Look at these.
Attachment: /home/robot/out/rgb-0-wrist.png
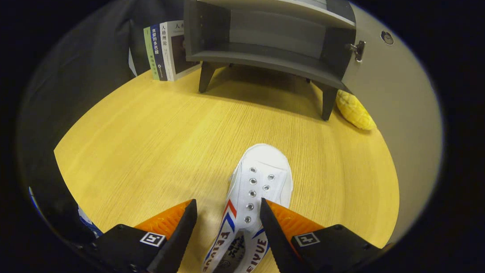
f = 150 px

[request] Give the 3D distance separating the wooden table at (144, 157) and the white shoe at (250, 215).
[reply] Estimated: 0.214 m.
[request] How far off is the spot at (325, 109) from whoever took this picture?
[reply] Estimated at 0.315 m.
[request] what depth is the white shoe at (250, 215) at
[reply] About 0.130 m from the camera.
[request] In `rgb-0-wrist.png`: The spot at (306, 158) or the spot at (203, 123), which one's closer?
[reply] The nearer one is the spot at (306, 158).
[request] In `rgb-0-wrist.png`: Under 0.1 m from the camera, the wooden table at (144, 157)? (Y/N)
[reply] N.
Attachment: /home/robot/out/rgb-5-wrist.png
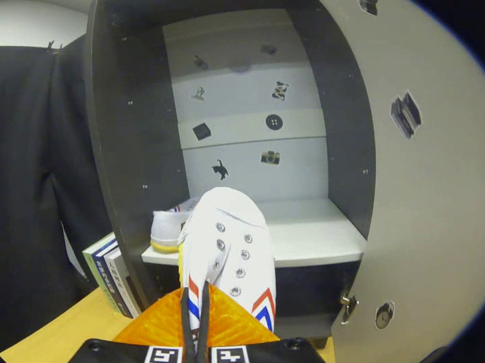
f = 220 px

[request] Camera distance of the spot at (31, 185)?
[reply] About 0.604 m from the camera.
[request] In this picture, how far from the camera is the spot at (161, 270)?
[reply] Depth: 0.340 m.
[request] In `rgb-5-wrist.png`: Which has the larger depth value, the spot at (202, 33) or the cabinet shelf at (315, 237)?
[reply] The spot at (202, 33) sits farther back.
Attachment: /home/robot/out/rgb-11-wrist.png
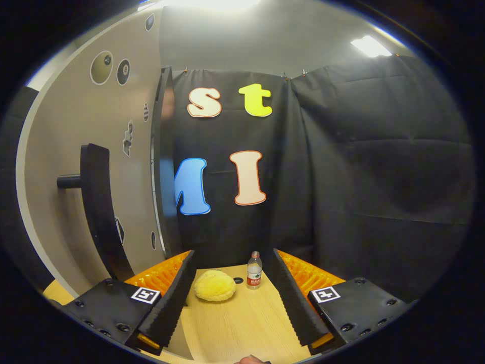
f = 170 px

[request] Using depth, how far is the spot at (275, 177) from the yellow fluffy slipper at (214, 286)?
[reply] ~0.657 m
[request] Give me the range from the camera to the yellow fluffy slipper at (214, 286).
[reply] That's 0.481 m.
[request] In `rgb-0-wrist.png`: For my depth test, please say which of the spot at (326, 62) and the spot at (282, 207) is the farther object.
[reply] The farther one is the spot at (326, 62).
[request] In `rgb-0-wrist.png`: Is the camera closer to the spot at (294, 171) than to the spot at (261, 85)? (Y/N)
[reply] Y.
